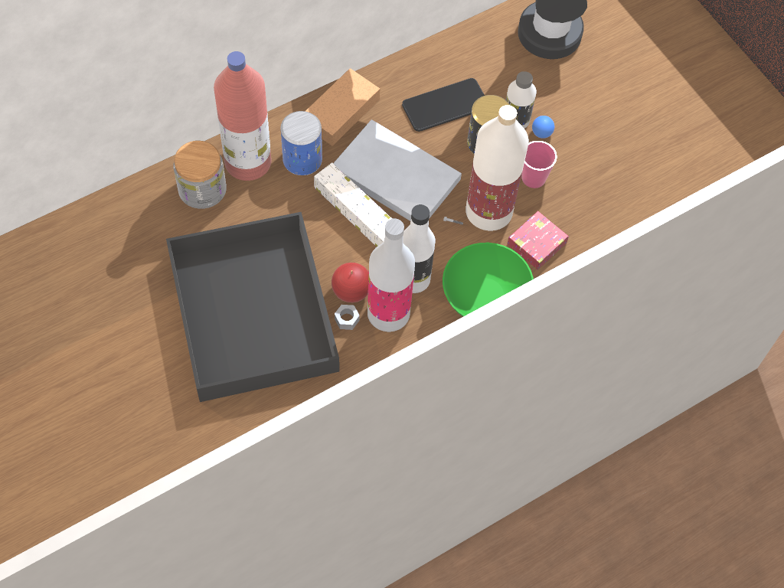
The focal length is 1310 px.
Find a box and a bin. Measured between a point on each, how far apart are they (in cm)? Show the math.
Box: pixel (537, 240), depth ≈ 238.4 cm
Bin: pixel (252, 306), depth ≈ 232.9 cm
Gap in the image plane ≈ 52.6 cm
Depth gap = 238.4 − 232.9 = 5.5 cm
Straight-line distance = √(gap in the image plane² + depth gap²) = √(52.6² + 5.5²) = 52.9 cm
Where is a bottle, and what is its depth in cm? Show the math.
Position in the image: (243, 119)
Edges: (218, 118), (266, 113)
Size in the image = √((266 − 218)² + (118 − 113)²) = 48 px
True size ≈ 8.4 cm
Depth = focal length × true size ÷ size in the image = 1310 × 8.4 ÷ 48 = 229.2 cm
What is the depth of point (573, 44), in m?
2.586
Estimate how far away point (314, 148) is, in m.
2.395
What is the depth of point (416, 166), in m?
2.452
